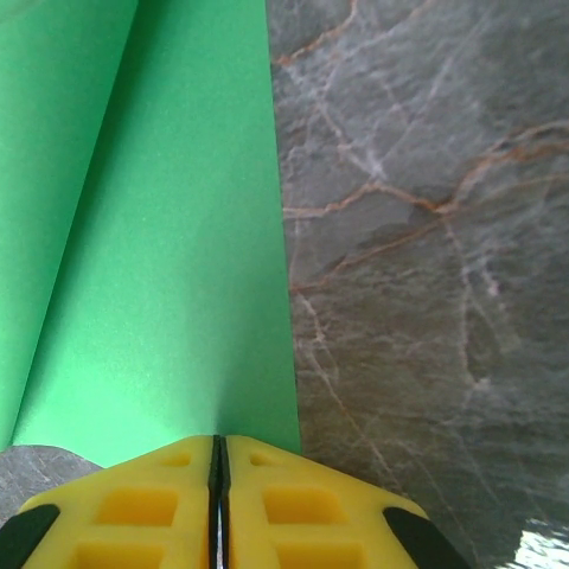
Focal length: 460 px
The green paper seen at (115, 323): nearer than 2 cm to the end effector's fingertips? Nope.
